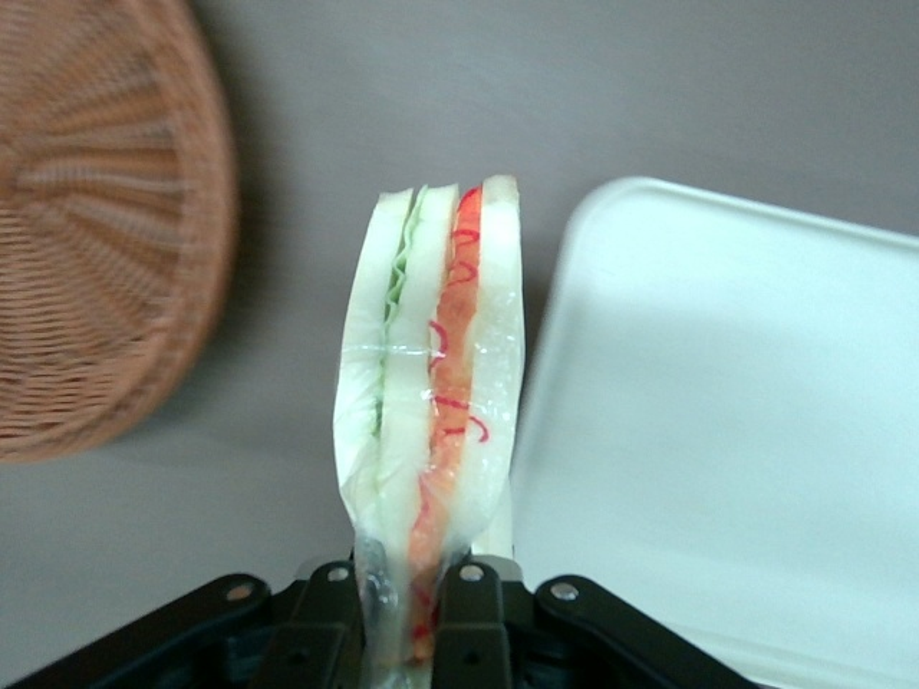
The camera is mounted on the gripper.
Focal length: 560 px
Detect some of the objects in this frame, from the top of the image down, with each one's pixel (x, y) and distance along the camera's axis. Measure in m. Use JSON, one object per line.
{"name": "brown wicker basket", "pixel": [118, 171], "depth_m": 0.278}
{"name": "white plastic tray", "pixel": [720, 432], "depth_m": 0.303}

